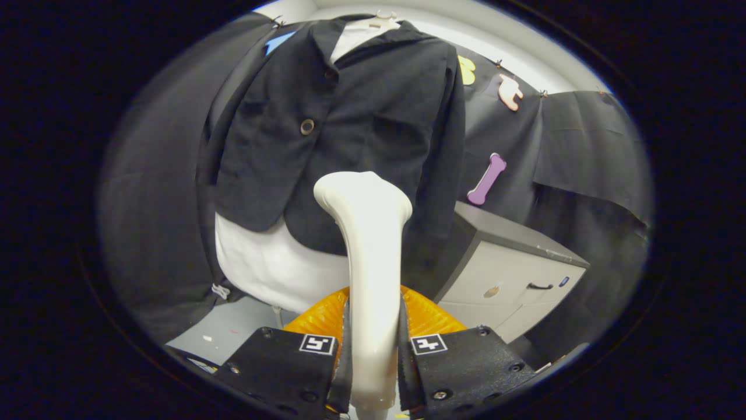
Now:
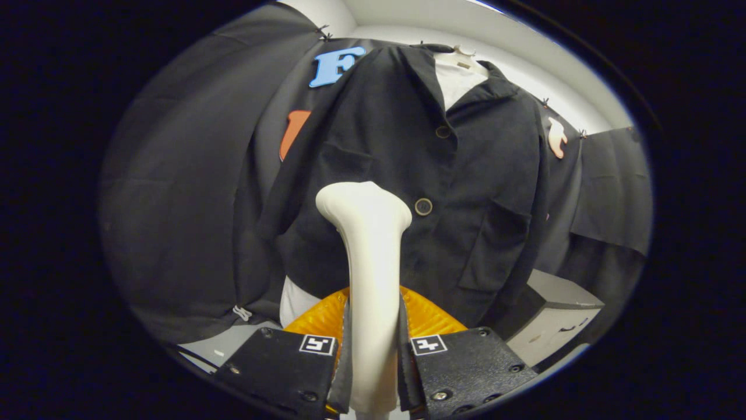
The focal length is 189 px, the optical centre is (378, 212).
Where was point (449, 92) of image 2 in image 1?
[345, 45]
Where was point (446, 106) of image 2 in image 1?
[337, 55]
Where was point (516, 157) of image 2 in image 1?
[409, 81]
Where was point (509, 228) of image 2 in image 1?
[402, 141]
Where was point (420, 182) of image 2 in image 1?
[304, 112]
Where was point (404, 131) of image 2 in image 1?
[297, 80]
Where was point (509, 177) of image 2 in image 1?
[397, 97]
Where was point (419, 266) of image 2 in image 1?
[307, 179]
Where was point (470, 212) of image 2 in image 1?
[351, 128]
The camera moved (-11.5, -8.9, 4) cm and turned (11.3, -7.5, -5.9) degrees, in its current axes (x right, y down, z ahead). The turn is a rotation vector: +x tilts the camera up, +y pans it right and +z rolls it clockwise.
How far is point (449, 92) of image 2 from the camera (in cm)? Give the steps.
Same point in image 1: (345, 45)
Lens distortion: too large to triangulate
Depth: about 23.2 cm
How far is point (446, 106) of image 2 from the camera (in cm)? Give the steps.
Same point in image 1: (337, 55)
Lens distortion: too large to triangulate
Depth: about 22.9 cm
